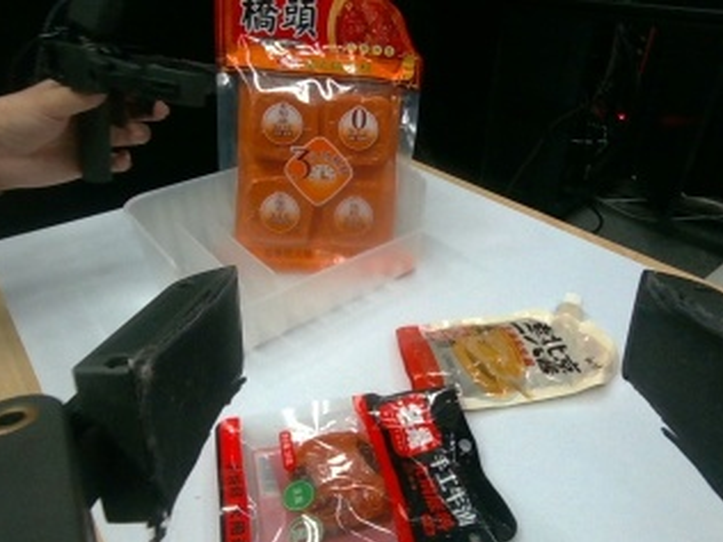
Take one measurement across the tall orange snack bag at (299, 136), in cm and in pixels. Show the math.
True size ~ 17.5 cm
Opposite edges: (223, 136), (412, 136)
Size in pixels = 412 - 223 = 189 px
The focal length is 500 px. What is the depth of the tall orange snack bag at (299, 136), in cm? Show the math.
Depth = focal length * true size / size in pixels = 500 * 17.5 / 189 = 46.3 cm
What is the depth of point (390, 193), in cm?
47.4
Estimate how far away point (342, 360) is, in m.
0.39
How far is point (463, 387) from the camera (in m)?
0.34
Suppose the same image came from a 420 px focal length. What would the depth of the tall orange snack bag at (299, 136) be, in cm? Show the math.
Depth = focal length * true size / size in pixels = 420 * 17.5 / 189 = 38.9 cm
